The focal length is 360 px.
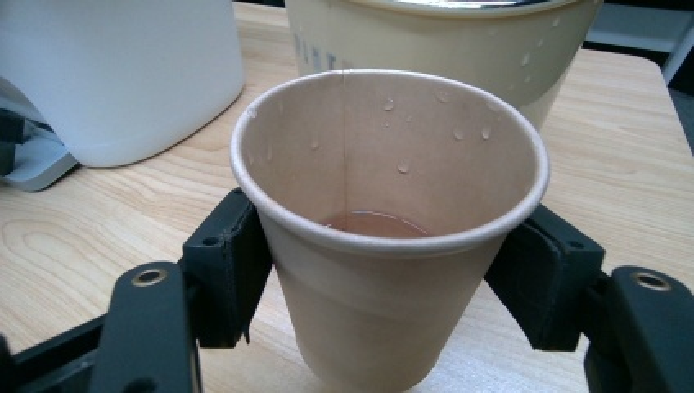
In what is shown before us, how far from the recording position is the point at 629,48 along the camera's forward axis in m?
1.506

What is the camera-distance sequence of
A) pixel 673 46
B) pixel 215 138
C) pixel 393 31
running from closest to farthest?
pixel 393 31 < pixel 215 138 < pixel 673 46

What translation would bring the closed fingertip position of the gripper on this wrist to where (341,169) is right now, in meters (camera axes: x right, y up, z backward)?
(-0.011, 0.016, -0.014)

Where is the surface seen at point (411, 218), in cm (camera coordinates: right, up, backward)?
(2.5, -0.9, -13.6)

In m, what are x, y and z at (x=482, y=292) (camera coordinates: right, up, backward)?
(0.070, -0.050, -0.183)

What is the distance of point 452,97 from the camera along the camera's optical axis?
0.316 feet

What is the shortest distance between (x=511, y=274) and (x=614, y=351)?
2.3 centimetres

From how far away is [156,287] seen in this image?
62mm

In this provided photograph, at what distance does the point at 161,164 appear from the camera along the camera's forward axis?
0.266 metres

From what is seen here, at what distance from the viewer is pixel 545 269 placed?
0.071m

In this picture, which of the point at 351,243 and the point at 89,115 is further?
the point at 89,115

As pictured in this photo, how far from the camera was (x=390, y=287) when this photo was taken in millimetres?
63

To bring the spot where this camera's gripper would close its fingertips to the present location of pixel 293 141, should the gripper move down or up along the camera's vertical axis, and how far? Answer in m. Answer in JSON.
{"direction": "up", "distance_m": 0.022}

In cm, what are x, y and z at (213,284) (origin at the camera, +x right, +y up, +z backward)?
(-2.6, -1.7, -6.9)

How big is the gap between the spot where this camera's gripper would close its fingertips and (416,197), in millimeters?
23

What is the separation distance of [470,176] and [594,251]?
3.9cm

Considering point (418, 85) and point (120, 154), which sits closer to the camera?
point (418, 85)

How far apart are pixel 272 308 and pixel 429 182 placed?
107 millimetres

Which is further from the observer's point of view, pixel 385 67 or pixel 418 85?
pixel 385 67

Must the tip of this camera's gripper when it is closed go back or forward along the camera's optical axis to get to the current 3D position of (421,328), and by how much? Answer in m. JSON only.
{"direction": "back", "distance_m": 0.036}

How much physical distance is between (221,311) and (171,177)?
0.698 feet

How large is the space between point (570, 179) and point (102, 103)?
1.044 feet

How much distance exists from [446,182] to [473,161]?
0.015m

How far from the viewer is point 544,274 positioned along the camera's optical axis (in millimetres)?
71

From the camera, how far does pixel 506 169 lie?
85 mm

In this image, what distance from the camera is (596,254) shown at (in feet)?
0.216

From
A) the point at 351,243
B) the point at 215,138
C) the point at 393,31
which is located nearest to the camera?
the point at 351,243
